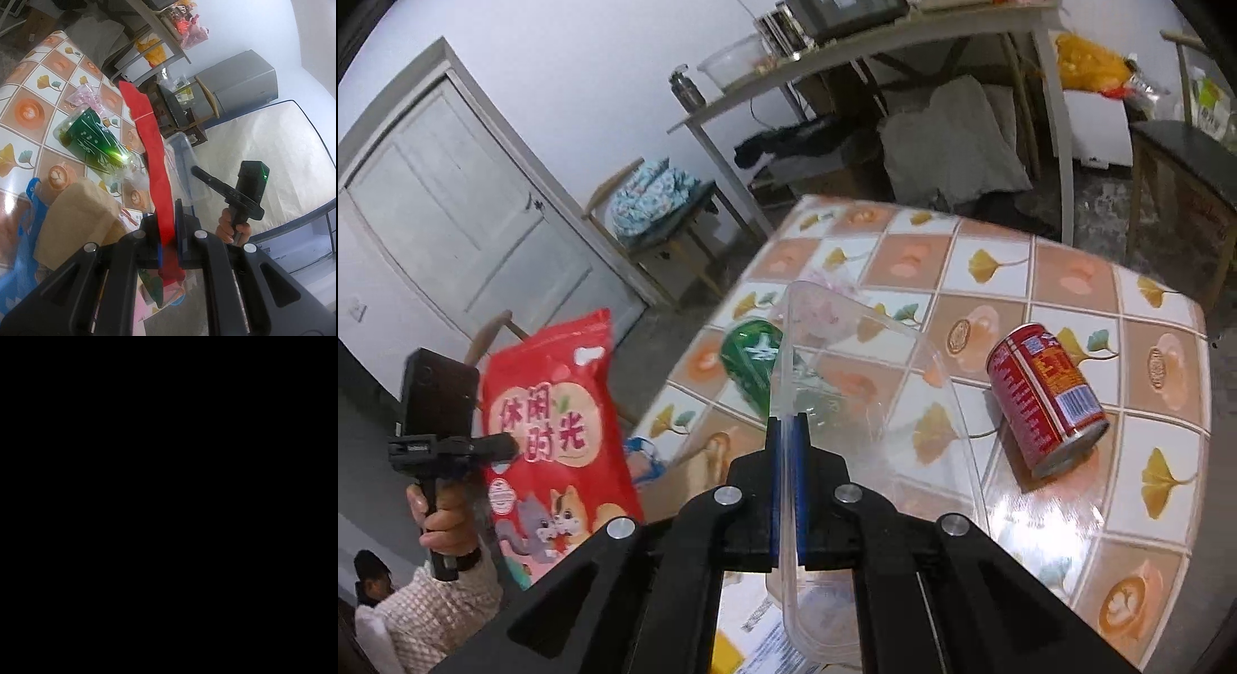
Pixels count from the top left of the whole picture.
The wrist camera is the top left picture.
Work out how far the crumpled pink wrapper at pixel (88, 97) is from the camera's viewpoint.
[A] 74.0cm
[B] 35.6cm
[C] 8.2cm
[D] 17.1cm
[B]
Work out how far the translucent tub at pixel (183, 160) is from the camera's viewpoint.
[A] 18.3cm
[B] 32.2cm
[B]
Work out how far the red snack bag at pixel (153, 155) is from the camera's viewpoint.
[A] 12.9cm
[B] 8.7cm
[B]
Work out how far the spot at pixel (155, 167) is from the camera's viewpoint.
[A] 29.5cm
[B] 54.5cm
[C] 8.6cm
[D] 15.9cm
[C]
Work out how far the spot at pixel (142, 112) is from the camera's viewpoint.
[A] 15.5cm
[B] 5.2cm
[C] 3.0cm
[D] 9.0cm
[D]
Work out how far the spot at pixel (148, 122) is from the camera's viewpoint.
[A] 16.3cm
[B] 8.9cm
[B]
Which is at less depth: the spot at pixel (92, 101) or the spot at pixel (215, 138)?
[A] the spot at pixel (92, 101)
[B] the spot at pixel (215, 138)
[A]
Compute the depth of the spot at pixel (240, 52) in camera coordinates.
[A] 171.0cm
[B] 353.4cm
[C] 730.2cm
[A]
